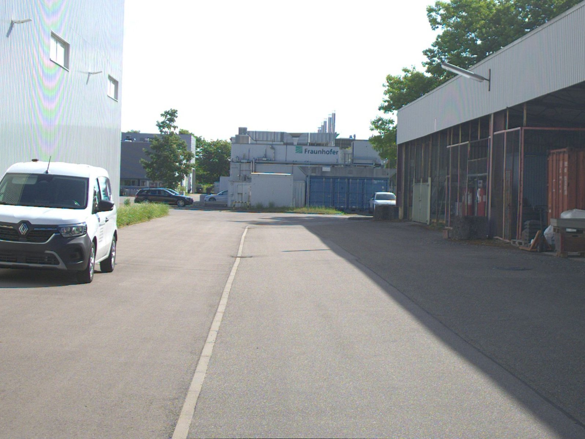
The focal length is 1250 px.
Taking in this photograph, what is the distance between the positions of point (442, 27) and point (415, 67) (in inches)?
117

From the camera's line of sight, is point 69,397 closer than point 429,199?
Yes

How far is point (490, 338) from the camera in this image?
42.3ft

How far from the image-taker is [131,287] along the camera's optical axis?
18417mm

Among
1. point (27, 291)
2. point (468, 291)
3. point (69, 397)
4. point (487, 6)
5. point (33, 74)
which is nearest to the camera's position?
point (69, 397)

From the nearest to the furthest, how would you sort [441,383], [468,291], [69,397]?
[69,397], [441,383], [468,291]

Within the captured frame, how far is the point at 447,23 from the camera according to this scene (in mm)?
74567

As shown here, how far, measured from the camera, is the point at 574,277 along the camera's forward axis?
21.9 m

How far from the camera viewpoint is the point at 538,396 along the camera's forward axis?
9.12m

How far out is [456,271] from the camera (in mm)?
22875

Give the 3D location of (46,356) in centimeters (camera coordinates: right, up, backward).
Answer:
(-217, -120, -1104)

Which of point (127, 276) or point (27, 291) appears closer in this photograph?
point (27, 291)

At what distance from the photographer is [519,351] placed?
469 inches

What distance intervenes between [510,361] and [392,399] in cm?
228

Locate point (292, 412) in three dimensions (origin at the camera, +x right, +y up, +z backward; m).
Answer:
(0.00, -1.35, -8.84)

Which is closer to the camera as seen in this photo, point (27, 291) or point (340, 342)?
point (340, 342)

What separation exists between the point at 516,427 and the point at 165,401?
2633mm

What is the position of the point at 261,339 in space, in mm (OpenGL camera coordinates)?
(-318, -1242, -13041)

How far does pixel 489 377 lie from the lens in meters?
10.3

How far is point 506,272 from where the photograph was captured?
22.9 metres

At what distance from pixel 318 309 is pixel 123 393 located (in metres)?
6.75

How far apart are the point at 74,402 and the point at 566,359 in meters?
4.69

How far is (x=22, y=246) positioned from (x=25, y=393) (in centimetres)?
905
